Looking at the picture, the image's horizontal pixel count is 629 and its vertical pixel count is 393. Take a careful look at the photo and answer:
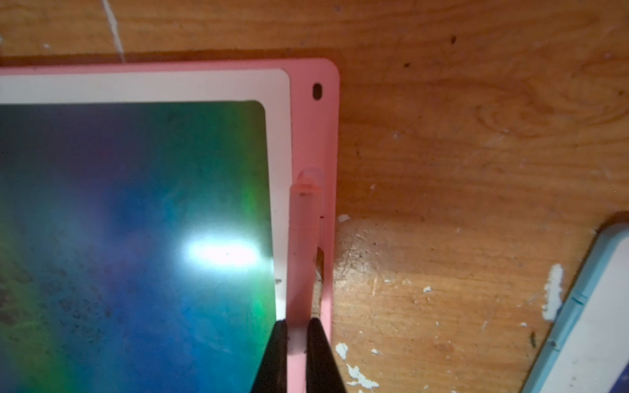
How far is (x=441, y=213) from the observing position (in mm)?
100

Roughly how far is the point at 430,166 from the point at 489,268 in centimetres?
4.9

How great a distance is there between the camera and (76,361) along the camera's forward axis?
0.430 ft

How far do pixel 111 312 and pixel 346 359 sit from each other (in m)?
0.117

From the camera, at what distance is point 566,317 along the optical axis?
4.33 inches

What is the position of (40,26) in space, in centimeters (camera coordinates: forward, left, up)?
(8.0, 9.4, 5.4)

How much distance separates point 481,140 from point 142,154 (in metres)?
0.123

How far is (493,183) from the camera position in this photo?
0.095m

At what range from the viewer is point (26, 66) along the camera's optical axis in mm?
84

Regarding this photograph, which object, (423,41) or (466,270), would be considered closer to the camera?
(423,41)

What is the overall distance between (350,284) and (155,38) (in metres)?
0.114

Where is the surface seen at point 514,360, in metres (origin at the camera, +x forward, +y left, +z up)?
(0.123, -0.091, -0.070)

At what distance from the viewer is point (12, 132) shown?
0.090 m

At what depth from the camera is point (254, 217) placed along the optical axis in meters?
0.100

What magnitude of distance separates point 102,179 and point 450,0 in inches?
5.34

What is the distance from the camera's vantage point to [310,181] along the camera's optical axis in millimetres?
94

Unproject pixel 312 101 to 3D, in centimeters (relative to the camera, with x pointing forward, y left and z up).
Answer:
(8.5, 0.1, 3.0)

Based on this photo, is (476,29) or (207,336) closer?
(476,29)

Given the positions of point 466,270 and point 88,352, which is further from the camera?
point 88,352

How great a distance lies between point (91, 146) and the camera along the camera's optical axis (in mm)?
92

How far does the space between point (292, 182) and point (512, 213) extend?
8.3 centimetres
